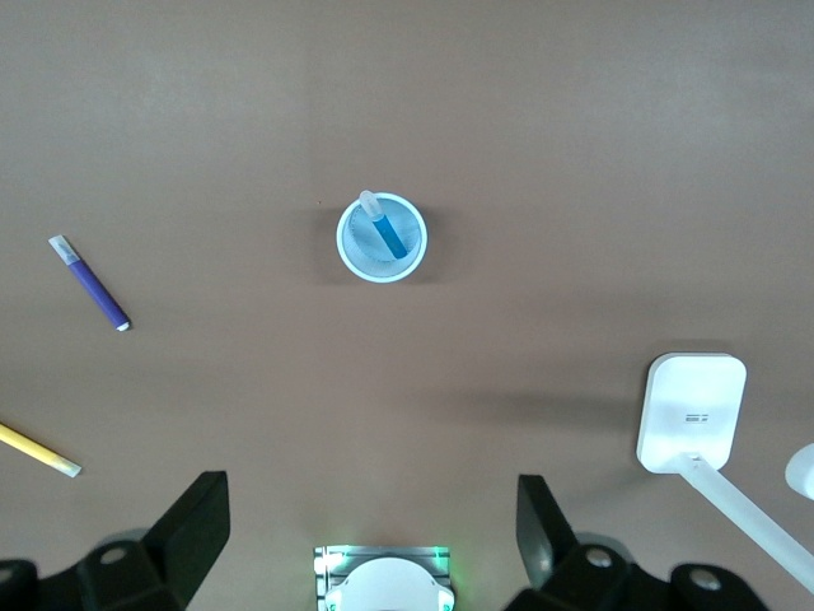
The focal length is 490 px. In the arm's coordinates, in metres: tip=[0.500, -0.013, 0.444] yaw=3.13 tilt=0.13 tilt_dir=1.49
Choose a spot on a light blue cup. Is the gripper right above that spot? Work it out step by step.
Light blue cup: at (365, 253)
Spot straight below the gripper: (400, 268)
Error right in the image ≈ -0.040 m
Error up in the image ≈ 0.020 m
Image right, in the arm's axes = (cos(yaw), sin(yaw)) = (cos(3.13), sin(3.13)) = (-1.000, 0.012)
Image up, in the arm's axes = (-sin(yaw), cos(yaw)) = (-0.012, -1.000)
Move = error right × image right + error up × image up = -0.040 × (-1.000, 0.012) + 0.020 × (-0.012, -1.000) = (0.040, -0.020) m
Target = tip + move = (0.500, -0.013) + (0.040, -0.020) = (0.540, -0.033) m
Length of the move = √(0.040² + (-0.020)²) = 0.045 m
Lined up (within 0.02 m)? 0.045 ≥ 0.02, so no
